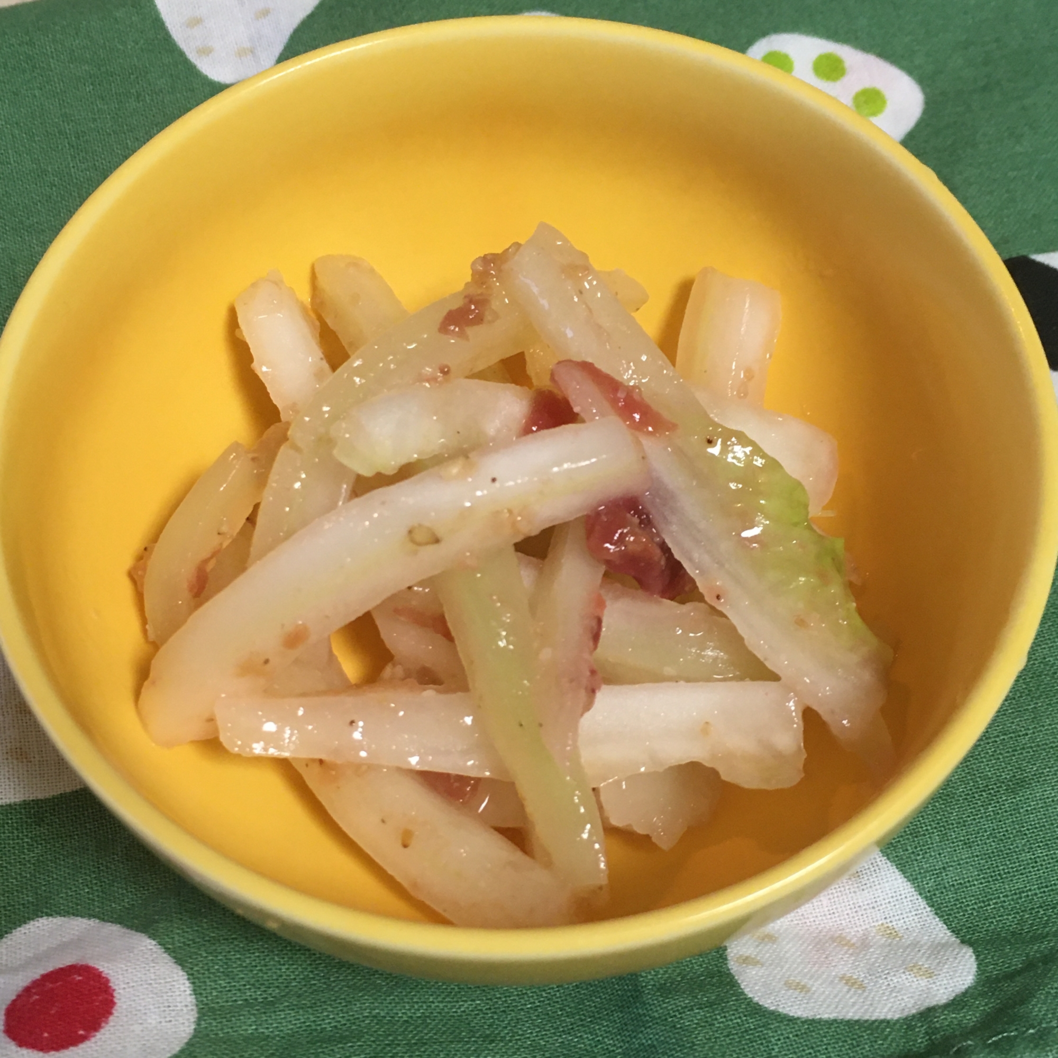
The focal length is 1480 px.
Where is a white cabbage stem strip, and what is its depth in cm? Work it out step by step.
Position in the image: (606, 731)
Edges: (221, 727), (801, 735)
Apparent size = √((801 − 221)² + (735 − 727)²) = 580 px
True size ≈ 5.9 cm
Depth = focal length × true size ÷ apparent size = 1480 × 5.9 ÷ 580 = 15.1 cm
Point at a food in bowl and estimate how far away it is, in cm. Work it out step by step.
Position in the image: (503, 626)
Edges: (144, 557), (853, 600)
Apparent size = √((853 − 144)² + (600 − 557)²) = 710 px
True size ≈ 7.4 cm
Depth = focal length × true size ÷ apparent size = 1480 × 7.4 ÷ 710 = 15.4 cm
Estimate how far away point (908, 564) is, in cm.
16.8
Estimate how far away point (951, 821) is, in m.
0.167
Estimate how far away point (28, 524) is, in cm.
14.7
